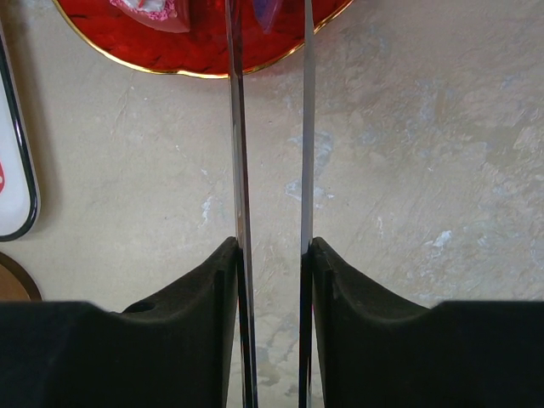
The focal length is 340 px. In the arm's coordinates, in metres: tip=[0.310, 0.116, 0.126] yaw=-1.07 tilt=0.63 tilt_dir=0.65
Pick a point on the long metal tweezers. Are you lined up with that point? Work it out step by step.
Long metal tweezers: at (240, 199)
Spot straight below the gripper: (292, 190)
Gap right in the picture: about -0.041 m
Gap up in the picture: about -0.008 m
Picture right, in the arm's axes = (cos(yaw), sin(yaw)) = (cos(-1.07), sin(-1.07)) = (0.480, -0.877)
Picture up, in the arm's axes = (-sin(yaw), cos(yaw)) = (0.877, 0.480)
Move = gap right * picture right + gap up * picture up = -0.041 * (0.480, -0.877) + (-0.008) * (0.877, 0.480) = (-0.027, 0.032) m
Target = tip + move = (0.310, 0.116) + (-0.027, 0.032) = (0.283, 0.148) m
Distance to move = sqrt((-0.027)^2 + 0.032^2) = 0.042 m
Lined up (within 0.02 m)? 0.042 >= 0.02, so no
